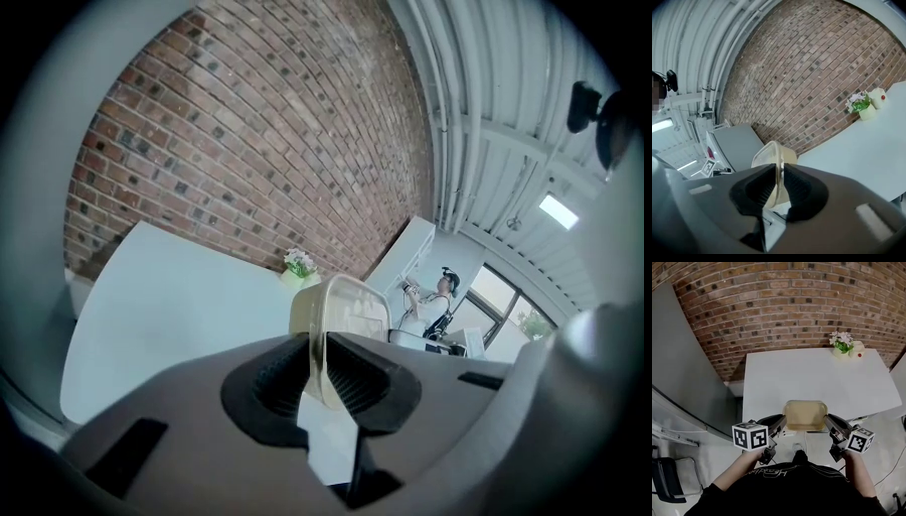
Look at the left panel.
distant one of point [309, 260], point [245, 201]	Point [309, 260].
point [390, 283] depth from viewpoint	147.5 cm.
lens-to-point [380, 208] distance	118.8 cm.
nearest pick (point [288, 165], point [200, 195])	Point [200, 195].
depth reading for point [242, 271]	62.0 cm.
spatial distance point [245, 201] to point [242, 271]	30.3 cm.
